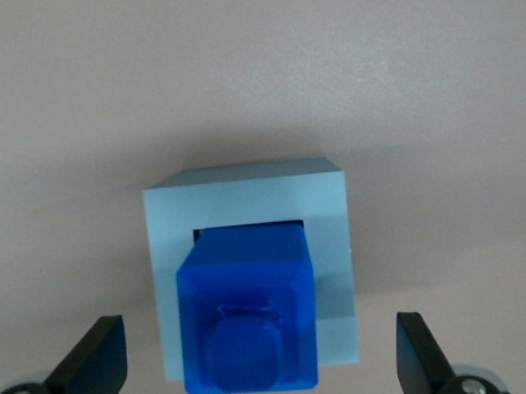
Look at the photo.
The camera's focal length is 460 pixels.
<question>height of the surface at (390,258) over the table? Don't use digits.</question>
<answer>Zero inches.</answer>
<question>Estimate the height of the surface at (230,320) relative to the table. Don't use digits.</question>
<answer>Six inches.</answer>
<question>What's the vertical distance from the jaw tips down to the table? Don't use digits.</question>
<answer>Five inches.</answer>
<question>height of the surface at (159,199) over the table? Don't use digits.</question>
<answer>Three inches.</answer>
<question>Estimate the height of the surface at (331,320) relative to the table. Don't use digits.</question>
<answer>Three inches.</answer>
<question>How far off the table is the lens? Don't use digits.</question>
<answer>Eleven inches.</answer>
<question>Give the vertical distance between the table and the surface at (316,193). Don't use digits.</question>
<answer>Three inches.</answer>
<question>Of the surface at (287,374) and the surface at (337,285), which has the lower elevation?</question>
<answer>The surface at (337,285).</answer>
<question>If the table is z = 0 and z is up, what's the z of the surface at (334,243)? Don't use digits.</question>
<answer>Three inches.</answer>
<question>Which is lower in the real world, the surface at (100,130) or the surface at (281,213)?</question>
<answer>The surface at (100,130).</answer>
